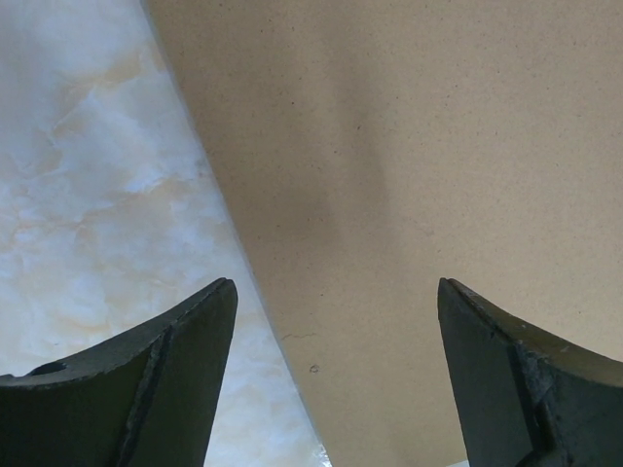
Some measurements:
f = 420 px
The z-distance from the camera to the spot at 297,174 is 190 millimeters.
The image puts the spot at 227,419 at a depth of 242 millimeters.
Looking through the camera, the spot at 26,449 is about 57 millimeters away.
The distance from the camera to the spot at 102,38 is 165 millimeters.
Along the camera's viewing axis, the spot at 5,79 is 169 millimeters out.
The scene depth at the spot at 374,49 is 171 millimeters.
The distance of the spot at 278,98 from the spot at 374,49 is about 44 millimeters.
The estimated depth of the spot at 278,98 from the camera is 177 millimeters.
